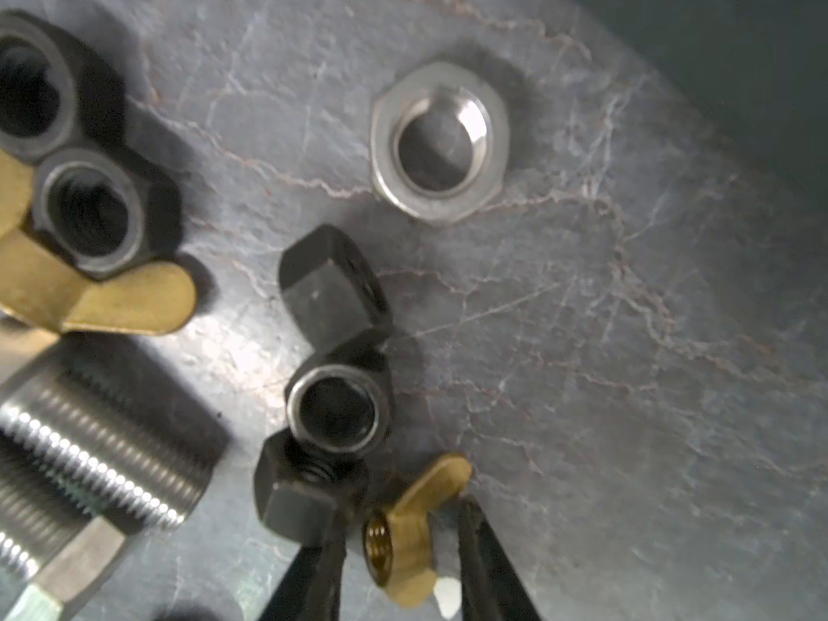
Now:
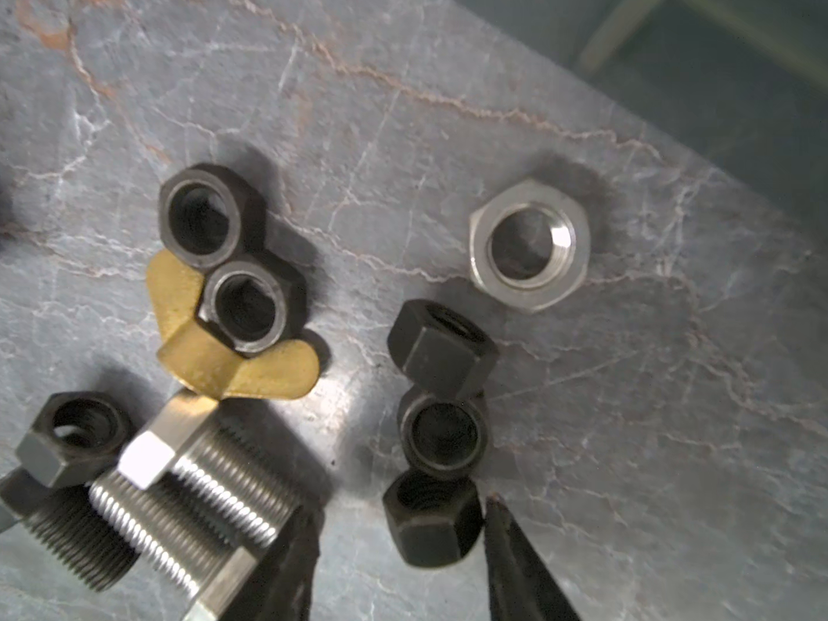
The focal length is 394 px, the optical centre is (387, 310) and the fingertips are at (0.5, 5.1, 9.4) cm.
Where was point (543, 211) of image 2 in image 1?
[457, 100]
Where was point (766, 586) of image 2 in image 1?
[673, 530]
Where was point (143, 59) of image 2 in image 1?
out of view
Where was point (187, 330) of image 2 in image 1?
[7, 240]
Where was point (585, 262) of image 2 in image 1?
[503, 167]
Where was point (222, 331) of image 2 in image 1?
[58, 244]
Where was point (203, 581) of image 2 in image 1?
[44, 560]
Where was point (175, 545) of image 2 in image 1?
[8, 517]
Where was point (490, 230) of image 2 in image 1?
[396, 124]
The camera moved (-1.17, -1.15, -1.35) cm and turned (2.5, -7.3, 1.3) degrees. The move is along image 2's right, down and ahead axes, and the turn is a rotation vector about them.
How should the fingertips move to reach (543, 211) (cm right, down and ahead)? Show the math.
Match in image 1: (457, 100)
Lens distortion: small
With the camera's turn undone = (457, 100) rotated by (-2.5, 7.3, -1.3) degrees = (503, 114)
Shift in y = 114 - 211 = -97 px
Pixels from centre = 114 - 310 = -196 px
Depth = (focal length × move down - pixels from centre × move ahead) / shift = (394 × (-1.15) - (-196) × (-1.35)) / (-97) = (-453.1 - 264.6) / (-97) = -717.7 / (-97) = 7.4 cm
Right of the camera ≈ 2.9 cm
Down from the camera ≈ -1.7 cm
Offset = (right, down, depth) - fingertips = (2.9, -1.7, 7.4) - (0.5, 5.1, 9.4) = (2.4, -6.8, -2.0) cm
If I closed now, would that point be between the fingertips? no
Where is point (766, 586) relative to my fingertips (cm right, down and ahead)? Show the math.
Match in image 1: (673, 530)
Lens distortion: small, but non-square pixels can throw off triangulation
Depth by eye ≈ 9.7 cm
Right of the camera ≈ 9.4 cm
Down from the camera ≈ 6.4 cm
Offset = (right, down, depth) - fingertips = (9.4, 6.4, 9.7) - (0.5, 5.1, 9.4) = (8.9, 1.3, 0.3) cm
If I closed now, would that point be between the fingertips? no
